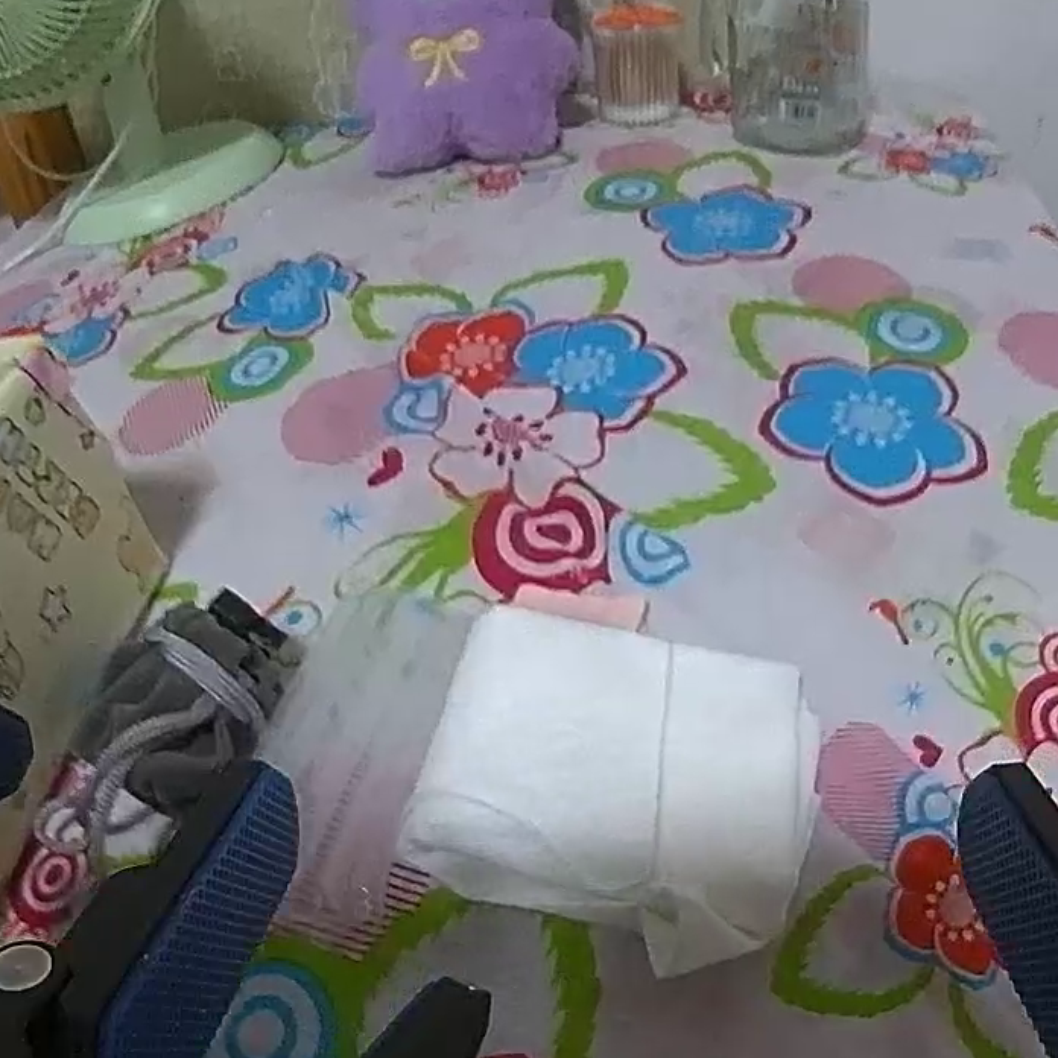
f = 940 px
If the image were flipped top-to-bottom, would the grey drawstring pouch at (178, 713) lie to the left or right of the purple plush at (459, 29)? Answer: Left.
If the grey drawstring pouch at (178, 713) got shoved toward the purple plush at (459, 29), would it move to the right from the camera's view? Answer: Yes.
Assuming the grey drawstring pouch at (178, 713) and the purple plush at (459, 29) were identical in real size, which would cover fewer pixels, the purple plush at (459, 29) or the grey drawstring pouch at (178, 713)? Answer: The purple plush.
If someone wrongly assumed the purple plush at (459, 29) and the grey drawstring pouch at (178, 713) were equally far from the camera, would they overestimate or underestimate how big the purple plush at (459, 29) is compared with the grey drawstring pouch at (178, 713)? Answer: Underestimate.
